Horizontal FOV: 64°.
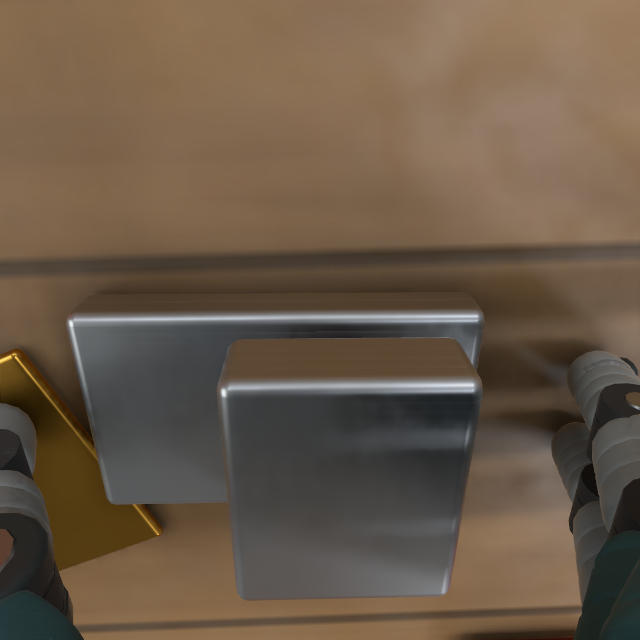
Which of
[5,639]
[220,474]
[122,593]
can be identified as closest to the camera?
[5,639]

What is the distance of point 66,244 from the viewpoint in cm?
12.5

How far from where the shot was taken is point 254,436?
9.6 centimetres

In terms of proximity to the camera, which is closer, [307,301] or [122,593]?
[307,301]

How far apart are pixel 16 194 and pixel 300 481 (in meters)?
0.093

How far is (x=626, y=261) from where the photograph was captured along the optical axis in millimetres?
131

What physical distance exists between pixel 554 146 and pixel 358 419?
0.259ft

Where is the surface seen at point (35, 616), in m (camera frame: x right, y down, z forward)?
(-0.044, 0.046, 0.079)

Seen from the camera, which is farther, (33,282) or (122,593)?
(122,593)

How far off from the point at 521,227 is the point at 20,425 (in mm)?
136

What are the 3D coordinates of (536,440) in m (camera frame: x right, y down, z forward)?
(0.066, 0.037, 0.155)

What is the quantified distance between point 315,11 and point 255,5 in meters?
0.012

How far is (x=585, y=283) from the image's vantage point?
133 mm

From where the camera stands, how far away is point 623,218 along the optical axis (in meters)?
0.126

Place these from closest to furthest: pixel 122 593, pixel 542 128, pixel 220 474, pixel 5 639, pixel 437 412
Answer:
pixel 5 639 < pixel 437 412 < pixel 542 128 < pixel 220 474 < pixel 122 593

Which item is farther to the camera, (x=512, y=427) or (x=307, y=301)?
(x=512, y=427)

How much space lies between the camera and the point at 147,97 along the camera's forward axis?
11.2 cm

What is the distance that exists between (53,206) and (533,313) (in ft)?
0.408

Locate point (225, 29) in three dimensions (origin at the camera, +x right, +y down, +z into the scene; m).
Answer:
(-0.020, -0.061, 0.106)

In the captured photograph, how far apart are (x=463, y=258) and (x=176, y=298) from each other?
0.073 m

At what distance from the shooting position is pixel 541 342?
0.141 metres

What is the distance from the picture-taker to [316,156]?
0.118 meters

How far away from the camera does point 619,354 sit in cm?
14.3
